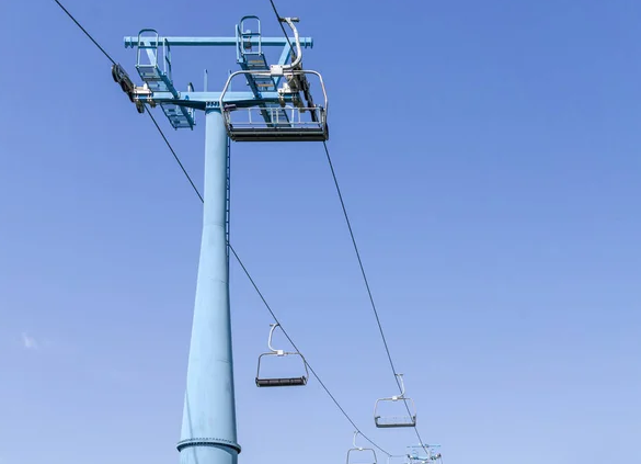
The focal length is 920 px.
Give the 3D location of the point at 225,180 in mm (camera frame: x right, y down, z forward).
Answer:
(-2298, -1242, 22213)

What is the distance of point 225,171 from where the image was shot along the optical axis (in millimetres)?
22338

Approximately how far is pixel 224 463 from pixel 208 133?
8.07 meters

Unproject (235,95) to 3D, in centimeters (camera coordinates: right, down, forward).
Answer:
(-214, -340, 2306)

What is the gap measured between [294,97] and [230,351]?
5951 millimetres

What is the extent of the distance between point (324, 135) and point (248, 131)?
126cm

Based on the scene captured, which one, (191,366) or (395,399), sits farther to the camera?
(395,399)

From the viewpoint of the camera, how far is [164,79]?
21.9m

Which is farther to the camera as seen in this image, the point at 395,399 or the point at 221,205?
the point at 395,399

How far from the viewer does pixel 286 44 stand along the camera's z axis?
2327 cm

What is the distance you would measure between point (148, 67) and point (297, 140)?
7.65 metres

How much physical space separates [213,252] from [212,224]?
81cm

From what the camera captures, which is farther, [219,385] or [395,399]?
[395,399]

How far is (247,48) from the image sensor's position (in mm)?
21748

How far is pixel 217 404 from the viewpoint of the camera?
63.7 feet

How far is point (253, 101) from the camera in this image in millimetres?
22747

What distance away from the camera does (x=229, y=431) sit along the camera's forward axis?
19.4m

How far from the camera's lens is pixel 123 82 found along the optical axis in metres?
21.2

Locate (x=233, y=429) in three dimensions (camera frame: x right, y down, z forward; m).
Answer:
(-1.84, 4.19, 19.59)

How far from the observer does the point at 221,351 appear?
20.0 metres

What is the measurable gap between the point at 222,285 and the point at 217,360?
183cm
